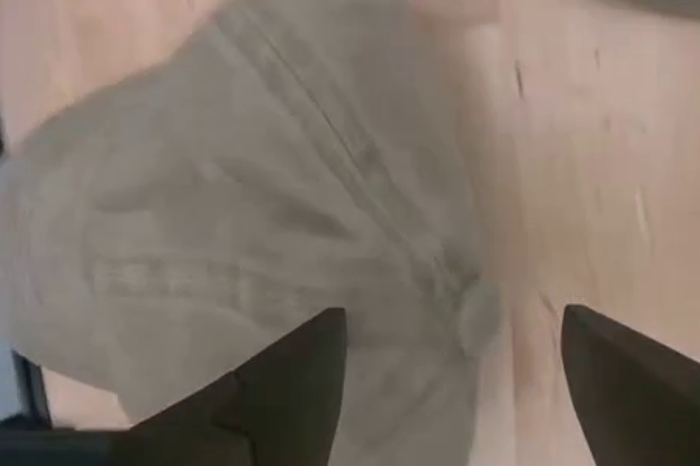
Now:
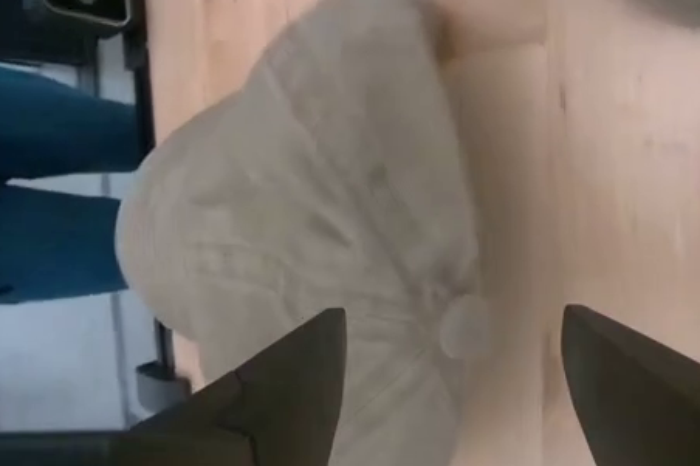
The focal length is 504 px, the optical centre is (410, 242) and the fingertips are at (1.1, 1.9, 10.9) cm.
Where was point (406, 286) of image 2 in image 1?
[418, 277]
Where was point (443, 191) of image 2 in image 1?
[444, 172]
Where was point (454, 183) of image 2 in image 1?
[455, 166]
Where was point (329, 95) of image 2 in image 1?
[309, 65]
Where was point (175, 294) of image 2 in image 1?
[67, 323]
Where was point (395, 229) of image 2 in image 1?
[397, 217]
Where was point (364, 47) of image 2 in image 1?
[345, 11]
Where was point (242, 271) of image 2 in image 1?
[180, 286]
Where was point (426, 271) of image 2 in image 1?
[436, 260]
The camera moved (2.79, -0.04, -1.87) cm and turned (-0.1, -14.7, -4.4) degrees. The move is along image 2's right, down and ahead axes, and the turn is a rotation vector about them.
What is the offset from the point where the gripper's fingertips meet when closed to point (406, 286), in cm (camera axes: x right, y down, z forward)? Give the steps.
Match in image 1: (418, 277)
Lens distortion: small
With the camera's turn undone = (418, 277) rotated by (0.1, 14.7, 4.4) degrees = (548, 283)
Shift in x = 548 − 406 = 142 px
Pixels from centre = 548 − 410 = 138 px
Depth = (focal length × move right − pixels from centre × move ahead) / shift = (504 × 2.79 − 138 × (-1.87)) / 142 = (1406.16 − (-258.06)) / 142 = 1664.22 / 142 = 11.7 cm
Right of the camera = (x − centre x) × depth / focal length = (406 − 410) × 11.7 / 504 = -0.1 cm
Down from the camera = (y − centre y) × depth / focal length = (286 − 242) × 11.7 / 504 = 1.0 cm
From the fingertips = (right, down, depth) − fingertips = (-0.1, 1.0, 11.7) − (1.1, 1.9, 10.9) = (-1.2, -0.9, 0.8) cm
Between the fingers? maybe
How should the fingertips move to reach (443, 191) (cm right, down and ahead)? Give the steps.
Match in image 1: (444, 172)
Lens distortion: small
With the camera's turn undone = (444, 172) rotated by (0.1, 14.7, 4.4) degrees = (585, 175)
Shift in x = 585 − 443 = 142 px
Pixels from centre = 585 − 410 = 175 px
Depth = (focal length × move right − pixels from centre × move ahead) / shift = (504 × 2.79 − 175 × (-1.87)) / 142 = (1406.16 − (-327.25)) / 142 = 1733.41 / 142 = 12.2 cm
Right of the camera = (x − centre x) × depth / focal length = (443 − 410) × 12.2 / 504 = 0.8 cm
Down from the camera = (y − centre y) × depth / focal length = (191 − 242) × 12.2 / 504 = -1.2 cm
From the fingertips = (right, down, depth) − fingertips = (0.8, -1.2, 12.2) − (1.1, 1.9, 10.9) = (-0.3, -3.1, 1.3) cm
Between the fingers? no
